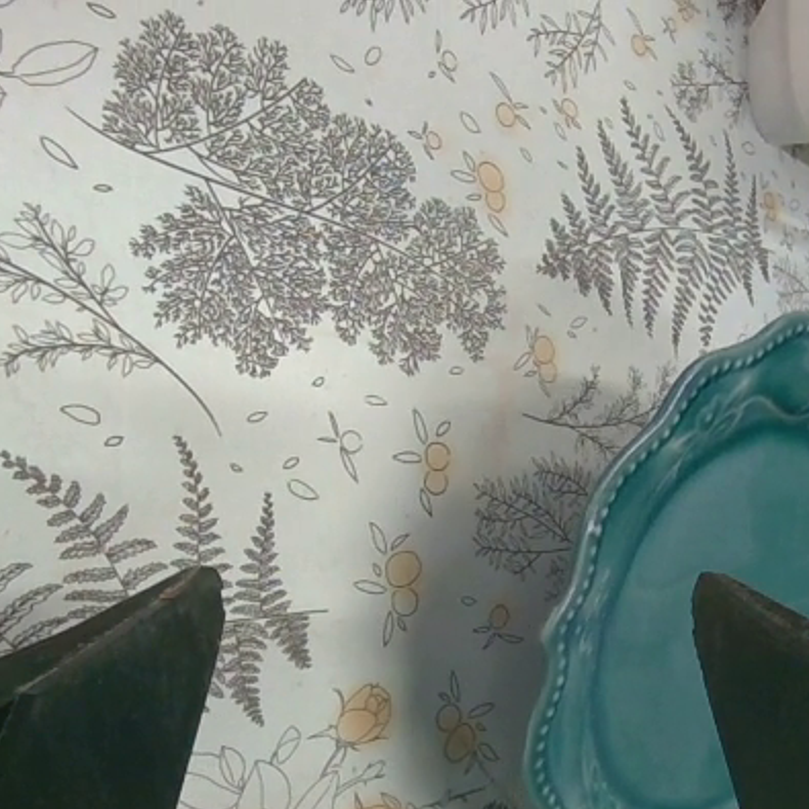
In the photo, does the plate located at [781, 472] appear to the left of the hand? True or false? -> false
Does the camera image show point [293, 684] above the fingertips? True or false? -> false
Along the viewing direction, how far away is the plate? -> approx. 264 mm
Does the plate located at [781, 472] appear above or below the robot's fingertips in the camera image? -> above
